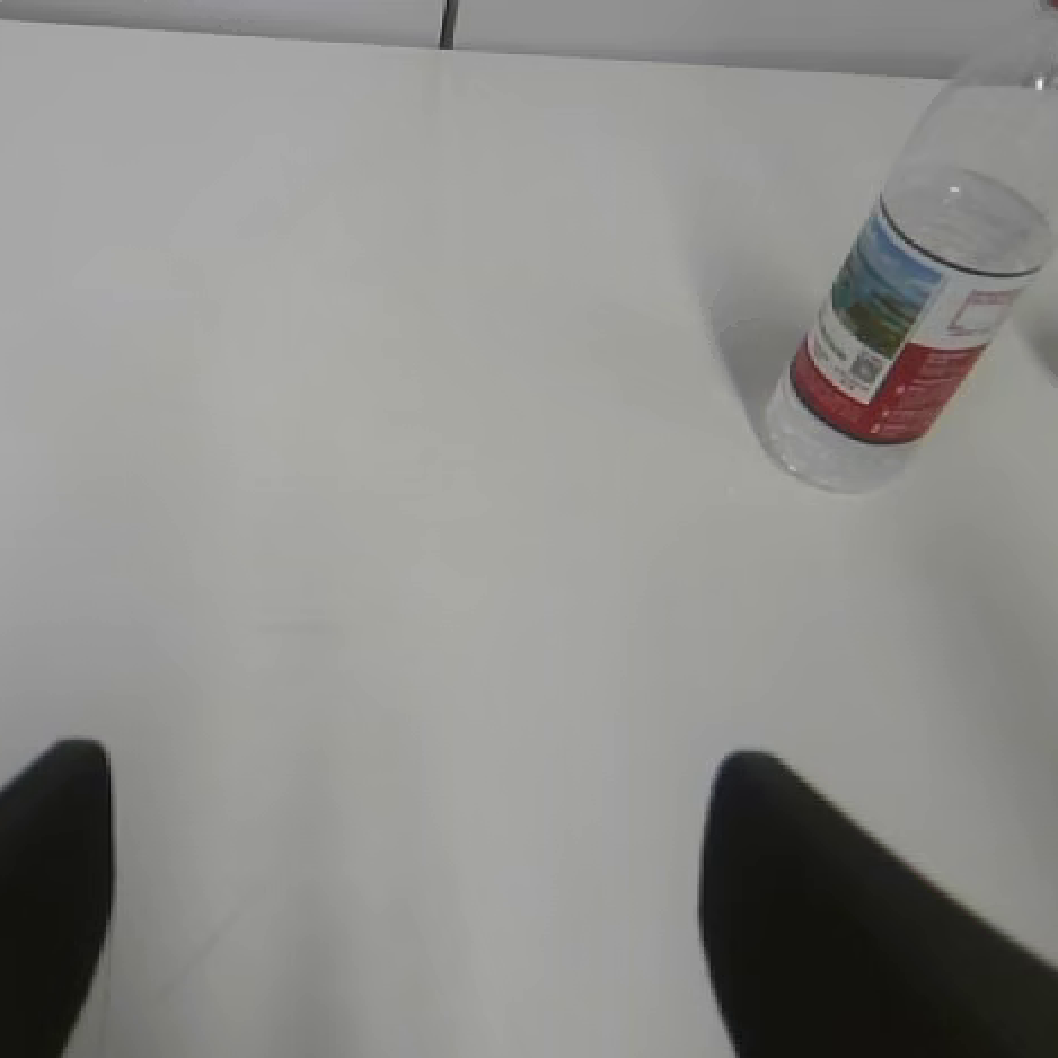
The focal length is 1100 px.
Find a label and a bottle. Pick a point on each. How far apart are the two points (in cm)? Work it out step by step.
Label: pixel (907, 316), depth ≈ 39.1 cm
Bottle: pixel (989, 186), depth ≈ 35.2 cm
Offset in the image plane ≈ 3.5 cm
Depth offset = 39.1 - 35.2 = 3.9 cm
Total distance = √(offset in the image plane² + depth offset²) = √(3.5² + 3.9²) = 5.2 cm
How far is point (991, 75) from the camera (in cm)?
34.6
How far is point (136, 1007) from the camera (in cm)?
32.2
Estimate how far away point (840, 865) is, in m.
0.093
